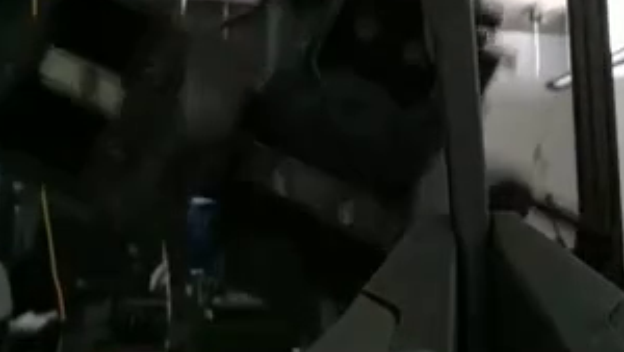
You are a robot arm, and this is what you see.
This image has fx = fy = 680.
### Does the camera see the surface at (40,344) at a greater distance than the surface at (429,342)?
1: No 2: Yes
2

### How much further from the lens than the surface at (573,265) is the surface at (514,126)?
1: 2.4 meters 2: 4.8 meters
2

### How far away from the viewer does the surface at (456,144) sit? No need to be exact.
0.1 meters

